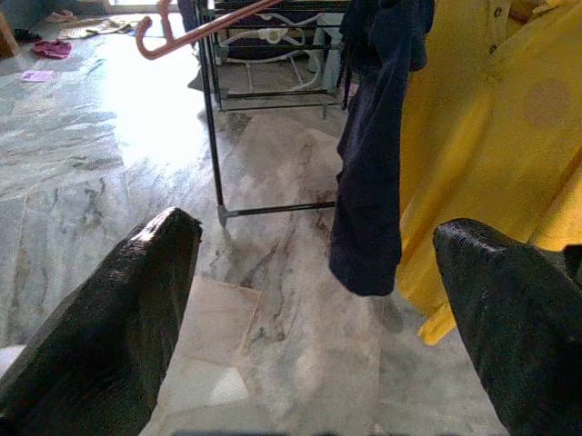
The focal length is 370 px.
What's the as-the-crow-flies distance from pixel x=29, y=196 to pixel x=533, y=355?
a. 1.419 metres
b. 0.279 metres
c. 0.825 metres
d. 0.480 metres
a.
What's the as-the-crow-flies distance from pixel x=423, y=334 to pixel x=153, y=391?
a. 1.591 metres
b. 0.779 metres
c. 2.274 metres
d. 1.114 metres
b.
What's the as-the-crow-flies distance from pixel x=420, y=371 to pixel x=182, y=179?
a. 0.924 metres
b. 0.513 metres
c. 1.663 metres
a.
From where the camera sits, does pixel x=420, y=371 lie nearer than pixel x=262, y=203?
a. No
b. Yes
b.
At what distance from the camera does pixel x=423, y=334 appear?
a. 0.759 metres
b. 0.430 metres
a.
